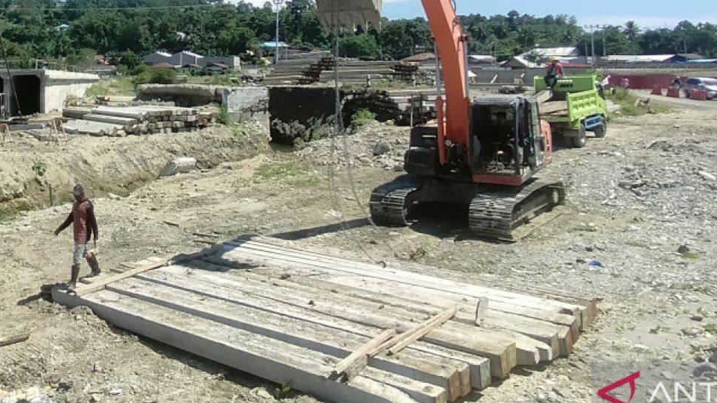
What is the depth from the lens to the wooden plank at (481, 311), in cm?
565.6
